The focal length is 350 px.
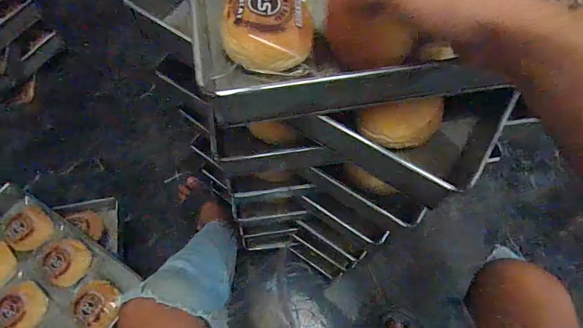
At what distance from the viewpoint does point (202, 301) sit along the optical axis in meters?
0.474

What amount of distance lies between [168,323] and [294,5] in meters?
0.378

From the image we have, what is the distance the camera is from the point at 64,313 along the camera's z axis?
75.0 centimetres

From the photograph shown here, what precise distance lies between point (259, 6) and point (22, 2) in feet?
3.437

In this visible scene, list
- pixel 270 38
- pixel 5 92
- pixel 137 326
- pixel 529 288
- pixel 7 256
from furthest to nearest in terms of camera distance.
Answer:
pixel 5 92
pixel 7 256
pixel 529 288
pixel 137 326
pixel 270 38

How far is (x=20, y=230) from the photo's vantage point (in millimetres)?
795

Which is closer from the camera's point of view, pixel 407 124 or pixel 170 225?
pixel 407 124

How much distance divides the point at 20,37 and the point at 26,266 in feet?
2.168

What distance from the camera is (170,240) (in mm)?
938

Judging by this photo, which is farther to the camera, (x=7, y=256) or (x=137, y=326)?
(x=7, y=256)

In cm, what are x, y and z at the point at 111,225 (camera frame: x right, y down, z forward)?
(-45.2, 15.2, 87.9)

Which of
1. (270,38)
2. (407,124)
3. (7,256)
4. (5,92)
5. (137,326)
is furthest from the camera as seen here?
(5,92)

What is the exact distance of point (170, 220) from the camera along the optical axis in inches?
37.59

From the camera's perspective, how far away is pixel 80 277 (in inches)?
30.37

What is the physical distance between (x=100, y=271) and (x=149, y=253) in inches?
5.17

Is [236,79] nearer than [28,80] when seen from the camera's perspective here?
Yes

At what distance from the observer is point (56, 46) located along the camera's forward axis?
107.0cm

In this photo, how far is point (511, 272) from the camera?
53.1cm

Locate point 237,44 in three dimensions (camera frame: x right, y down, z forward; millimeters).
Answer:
(-49, -109, 315)

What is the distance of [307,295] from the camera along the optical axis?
89.0 cm

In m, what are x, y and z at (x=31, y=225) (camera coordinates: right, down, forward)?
(-0.599, 0.140, 0.805)

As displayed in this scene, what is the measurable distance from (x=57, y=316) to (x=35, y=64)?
753 millimetres

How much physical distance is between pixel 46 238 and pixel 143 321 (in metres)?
0.548
